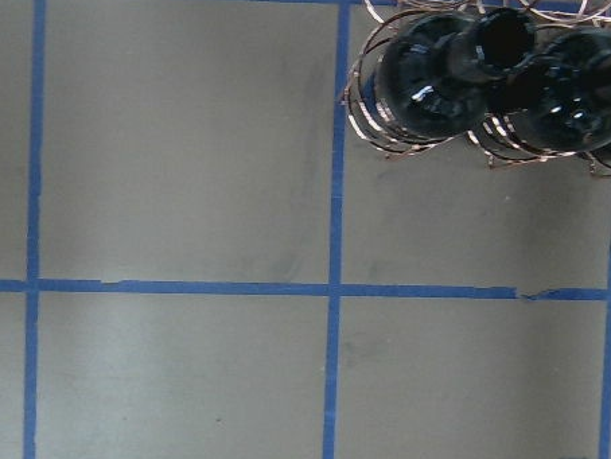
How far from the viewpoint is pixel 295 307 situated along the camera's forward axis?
0.514m

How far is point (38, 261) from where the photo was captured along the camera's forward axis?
50.6cm

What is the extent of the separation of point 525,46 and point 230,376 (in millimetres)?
357

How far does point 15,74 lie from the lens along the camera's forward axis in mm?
503

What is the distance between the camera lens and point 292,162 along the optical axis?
1.680ft

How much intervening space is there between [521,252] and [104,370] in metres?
0.360

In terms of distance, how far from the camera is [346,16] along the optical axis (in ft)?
1.677

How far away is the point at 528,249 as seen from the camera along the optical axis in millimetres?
520

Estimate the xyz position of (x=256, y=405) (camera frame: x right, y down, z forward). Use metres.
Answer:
(-0.041, 0.146, 0.514)

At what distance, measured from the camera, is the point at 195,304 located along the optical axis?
51.1 centimetres

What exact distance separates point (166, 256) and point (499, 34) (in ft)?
1.096

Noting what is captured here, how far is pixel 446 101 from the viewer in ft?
1.102

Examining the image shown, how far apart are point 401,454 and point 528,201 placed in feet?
0.783

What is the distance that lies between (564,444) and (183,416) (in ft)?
1.064

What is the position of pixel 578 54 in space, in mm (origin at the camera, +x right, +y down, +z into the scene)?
(155, -99, 351)

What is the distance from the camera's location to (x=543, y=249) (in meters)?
0.521

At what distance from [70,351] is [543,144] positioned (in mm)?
391

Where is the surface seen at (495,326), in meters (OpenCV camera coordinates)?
(0.161, 0.082, 0.520)
